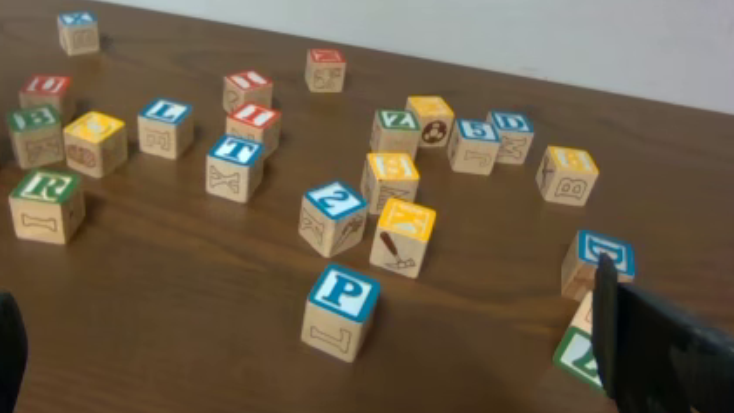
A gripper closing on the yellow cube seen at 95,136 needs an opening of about 3.9 cm.
